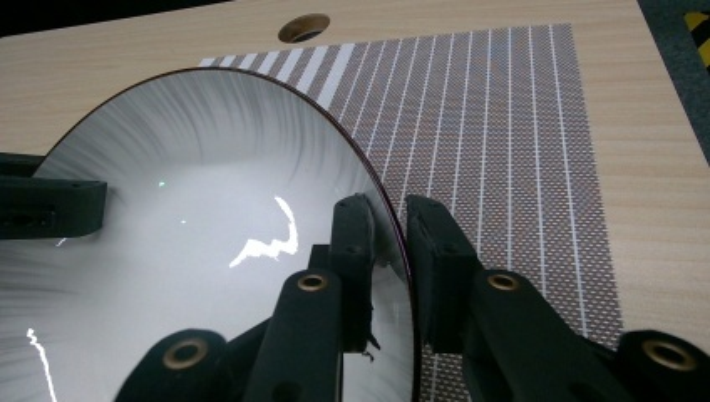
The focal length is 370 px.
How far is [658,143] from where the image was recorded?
0.172 meters

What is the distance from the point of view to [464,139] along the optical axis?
0.201 meters

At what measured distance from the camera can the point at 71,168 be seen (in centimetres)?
15.5

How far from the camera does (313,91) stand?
26.3 centimetres

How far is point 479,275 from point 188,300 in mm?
131

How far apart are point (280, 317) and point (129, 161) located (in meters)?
0.139

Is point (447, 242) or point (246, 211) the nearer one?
point (447, 242)

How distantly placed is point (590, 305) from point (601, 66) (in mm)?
152

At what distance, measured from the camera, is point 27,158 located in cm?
15.1

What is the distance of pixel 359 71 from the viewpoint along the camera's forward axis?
0.266 meters

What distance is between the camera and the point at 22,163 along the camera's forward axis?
14.4 centimetres

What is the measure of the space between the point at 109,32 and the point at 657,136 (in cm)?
55.1

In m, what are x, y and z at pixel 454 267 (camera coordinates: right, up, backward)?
(0.020, -0.013, -0.073)

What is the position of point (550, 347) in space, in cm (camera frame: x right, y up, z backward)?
(2.8, -2.1, -5.3)

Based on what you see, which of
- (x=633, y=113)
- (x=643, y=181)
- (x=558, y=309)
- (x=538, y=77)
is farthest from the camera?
(x=538, y=77)

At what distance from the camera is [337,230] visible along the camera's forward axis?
0.083 metres

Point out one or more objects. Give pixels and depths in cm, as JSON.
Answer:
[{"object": "plate", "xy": [208, 208], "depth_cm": 16.1}]

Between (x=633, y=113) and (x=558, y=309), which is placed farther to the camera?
(x=633, y=113)
